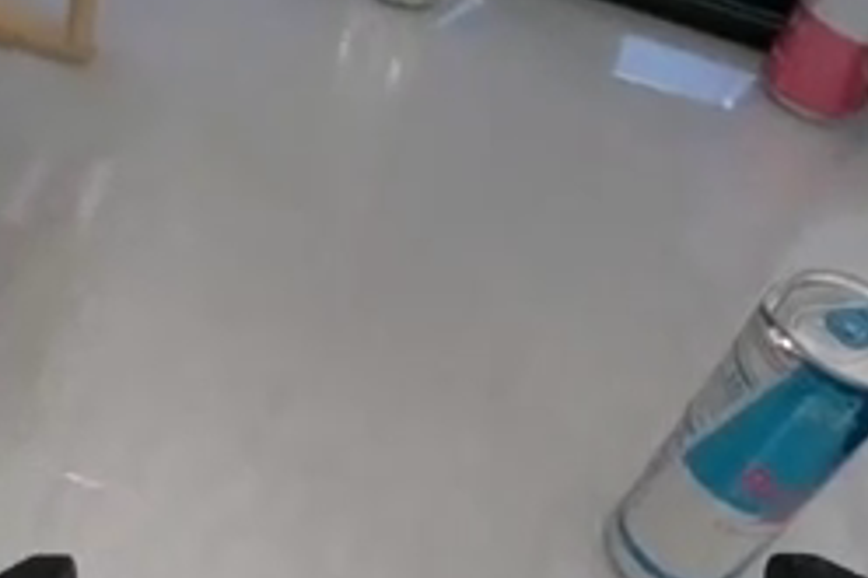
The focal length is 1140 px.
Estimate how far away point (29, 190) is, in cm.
50.3
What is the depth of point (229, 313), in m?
0.482
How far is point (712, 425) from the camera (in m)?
0.376
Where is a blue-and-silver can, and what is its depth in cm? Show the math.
Location: (827, 362)
Endpoints: (705, 390), (816, 492)
Span in pixels = sqrt((816 - 705)^2 + (492 - 390)^2) = 151 px
Physical span: about 4.9 cm
Distance from the camera = focal length * physical span / span in pixels = 1140 * 4.9 / 151 = 37.0 cm
